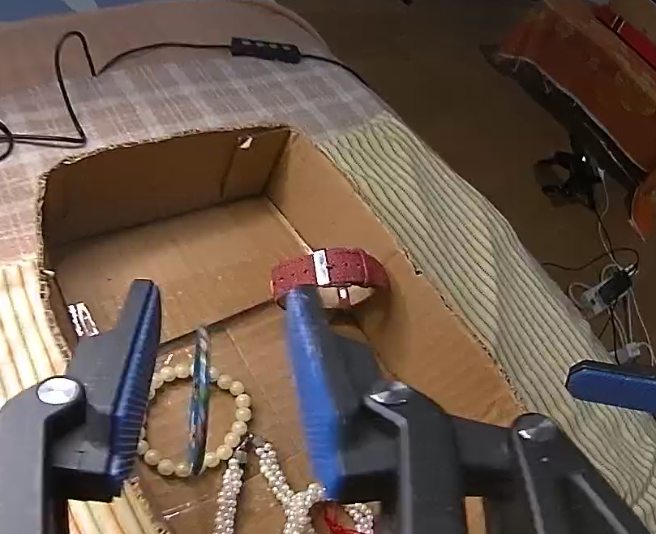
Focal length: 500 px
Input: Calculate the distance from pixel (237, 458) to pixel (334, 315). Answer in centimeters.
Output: approximately 11.1 cm
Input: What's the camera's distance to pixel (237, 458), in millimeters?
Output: approximately 227 mm
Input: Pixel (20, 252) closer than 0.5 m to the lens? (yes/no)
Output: yes
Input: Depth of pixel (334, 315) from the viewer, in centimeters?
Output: approximately 30.7 cm
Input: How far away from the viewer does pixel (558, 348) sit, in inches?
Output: approximately 14.7 in
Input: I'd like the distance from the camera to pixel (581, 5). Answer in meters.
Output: approximately 1.560 m
